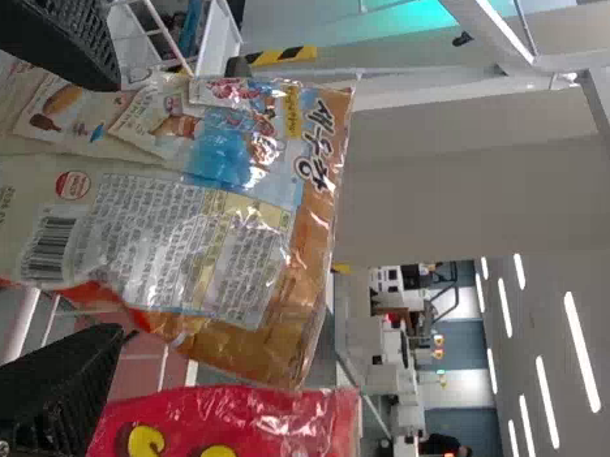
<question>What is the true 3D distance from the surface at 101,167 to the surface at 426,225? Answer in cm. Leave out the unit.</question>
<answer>194.8</answer>
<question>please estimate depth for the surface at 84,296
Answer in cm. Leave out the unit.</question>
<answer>22.6</answer>
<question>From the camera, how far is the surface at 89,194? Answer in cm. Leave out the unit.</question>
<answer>23.1</answer>
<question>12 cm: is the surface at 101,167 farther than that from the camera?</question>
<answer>yep</answer>
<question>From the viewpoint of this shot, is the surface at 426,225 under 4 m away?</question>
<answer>yep</answer>
